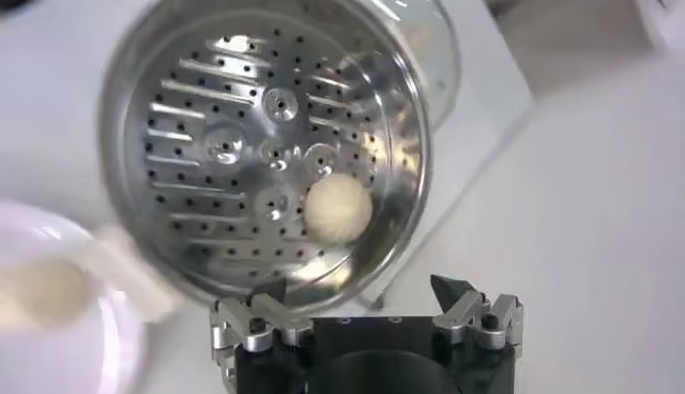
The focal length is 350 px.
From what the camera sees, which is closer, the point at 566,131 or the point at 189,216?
the point at 189,216

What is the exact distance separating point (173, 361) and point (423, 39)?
612 mm

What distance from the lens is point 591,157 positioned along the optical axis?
0.54 metres

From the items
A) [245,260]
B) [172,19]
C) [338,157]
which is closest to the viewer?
[172,19]

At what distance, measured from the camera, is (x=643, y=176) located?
463 mm

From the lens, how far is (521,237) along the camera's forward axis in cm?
51.5

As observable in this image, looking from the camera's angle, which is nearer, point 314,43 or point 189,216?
point 189,216

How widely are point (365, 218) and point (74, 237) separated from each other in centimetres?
33.1

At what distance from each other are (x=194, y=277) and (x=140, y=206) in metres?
0.08

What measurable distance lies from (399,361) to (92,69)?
48.4 cm

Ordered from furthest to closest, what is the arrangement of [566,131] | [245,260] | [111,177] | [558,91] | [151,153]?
[558,91]
[566,131]
[245,260]
[151,153]
[111,177]

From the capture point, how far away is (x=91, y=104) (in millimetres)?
417

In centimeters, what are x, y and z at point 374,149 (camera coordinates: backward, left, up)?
(-42.2, -3.4, 6.5)

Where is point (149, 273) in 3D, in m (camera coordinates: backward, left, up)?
(-0.274, 0.153, -0.055)

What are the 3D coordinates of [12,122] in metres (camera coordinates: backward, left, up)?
(-0.386, 0.368, 0.090)

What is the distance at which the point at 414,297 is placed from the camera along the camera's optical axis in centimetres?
60.1

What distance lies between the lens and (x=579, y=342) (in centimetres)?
39.3

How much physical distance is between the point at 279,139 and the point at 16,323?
0.36 meters

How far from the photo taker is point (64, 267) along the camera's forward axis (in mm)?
402

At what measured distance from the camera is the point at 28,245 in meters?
0.39

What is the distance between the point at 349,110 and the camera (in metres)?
0.41

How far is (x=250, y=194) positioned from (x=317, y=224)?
7.5cm

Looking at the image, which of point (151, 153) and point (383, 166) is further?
point (383, 166)
